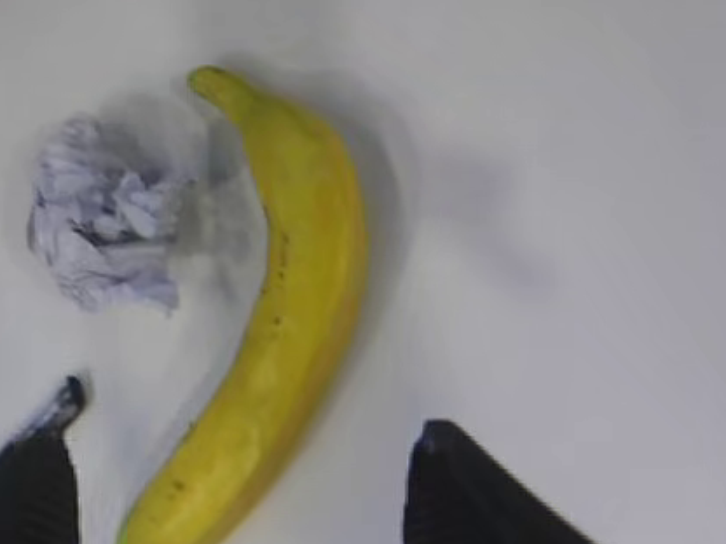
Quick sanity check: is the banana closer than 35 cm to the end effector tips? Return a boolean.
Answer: True
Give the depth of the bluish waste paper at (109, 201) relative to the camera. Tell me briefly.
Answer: It's about 30.5 cm away.
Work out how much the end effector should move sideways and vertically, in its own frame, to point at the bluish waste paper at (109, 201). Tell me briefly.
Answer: The gripper should go 4.1 cm left and 3.1 cm down.
